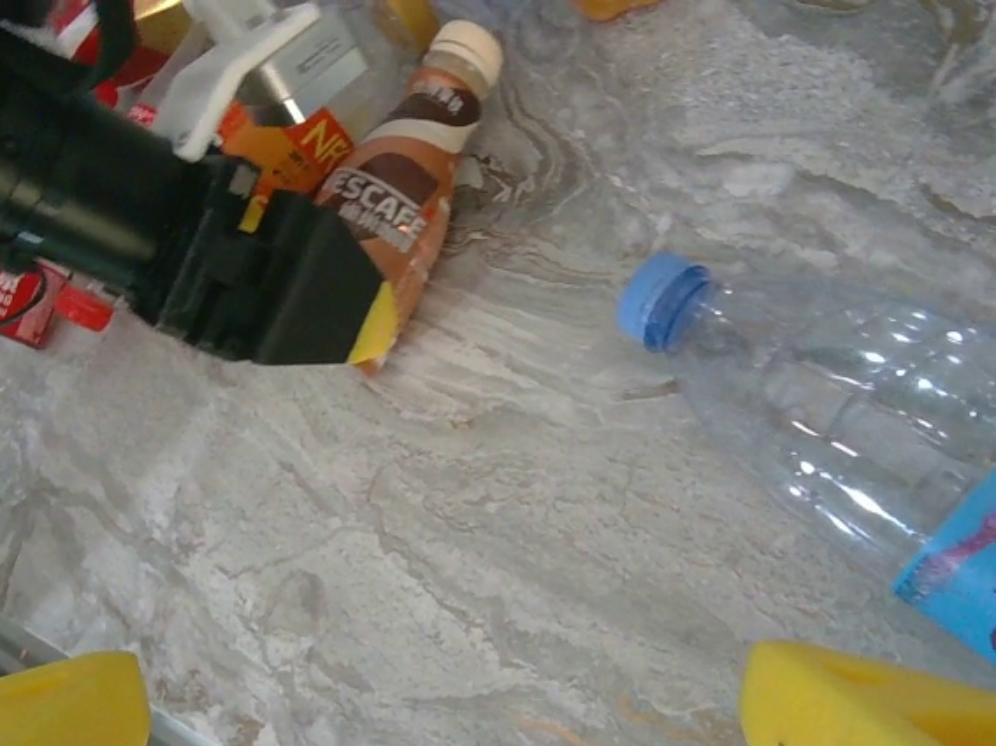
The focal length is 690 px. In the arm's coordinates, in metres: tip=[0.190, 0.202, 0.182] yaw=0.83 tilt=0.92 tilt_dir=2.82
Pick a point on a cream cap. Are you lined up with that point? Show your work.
Cream cap: at (469, 50)
Where the gripper would land if lowered straight down: (681, 680)
Gap right in the picture: about -0.048 m
Gap up in the picture: about 0.279 m
Picture right, in the arm's axes = (cos(yaw), sin(yaw)) = (cos(0.83), sin(0.83)) = (0.675, 0.738)
Picture up, in the arm's axes = (-sin(yaw), cos(yaw)) = (-0.738, 0.675)
Move = gap right * picture right + gap up * picture up = -0.048 * (0.675, 0.738) + 0.279 * (-0.738, 0.675) = (-0.238, 0.153) m
Target = tip + move = (0.190, 0.202) + (-0.238, 0.153) = (-0.048, 0.355) m
Distance to move = sqrt((-0.238)^2 + 0.153^2) = 0.283 m
Lined up (within 0.02 m)? 0.283 >= 0.02, so no
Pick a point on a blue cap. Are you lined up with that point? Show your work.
Blue cap: at (663, 302)
Where the gripper would land if lowered straight down: (681, 680)
Gap right in the picture: about 0.020 m (measured in the arm's xy plane; from this camera angle, the point appears left of the landing spot)
Gap up in the picture: about 0.114 m
Picture right, in the arm's axes = (cos(yaw), sin(yaw)) = (cos(0.83), sin(0.83)) = (0.675, 0.738)
Picture up, in the arm's axes = (-sin(yaw), cos(yaw)) = (-0.738, 0.675)
Move = gap right * picture right + gap up * picture up = 0.020 * (0.675, 0.738) + 0.114 * (-0.738, 0.675) = (-0.071, 0.092) m
Target = tip + move = (0.190, 0.202) + (-0.071, 0.092) = (0.119, 0.294) m
Distance to move = sqrt((-0.071)^2 + 0.092^2) = 0.116 m
Lined up (within 0.02 m)? 0.116 >= 0.02, so no
